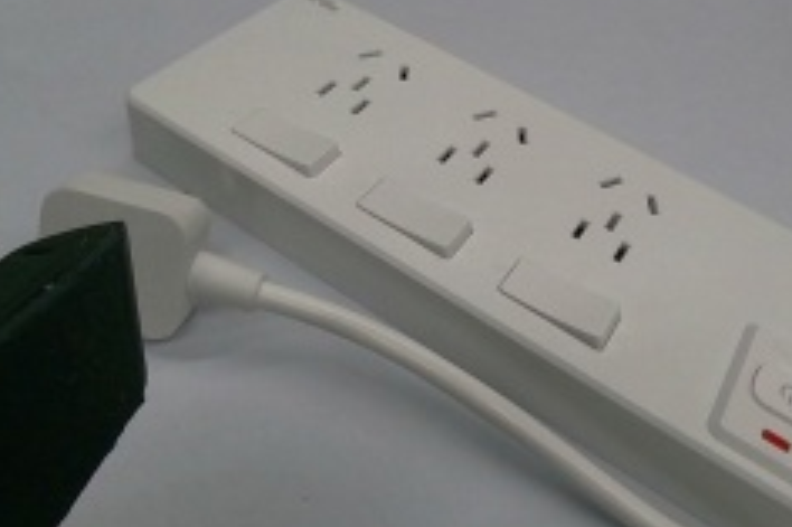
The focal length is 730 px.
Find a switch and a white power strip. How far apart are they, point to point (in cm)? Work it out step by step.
Switch: pixel (565, 300), depth ~ 18.3 cm
White power strip: pixel (625, 300), depth ~ 18.8 cm
Gap across the image ~ 1.6 cm
Depth gap = 18.8 - 18.3 = 0.5 cm
Straight-line distance = sqrt(gap across the image**2 + depth gap**2) = sqrt(1.6**2 + 0.5**2) = 1.7 cm
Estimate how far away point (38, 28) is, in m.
0.261
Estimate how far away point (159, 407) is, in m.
0.175
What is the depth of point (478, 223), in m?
0.197
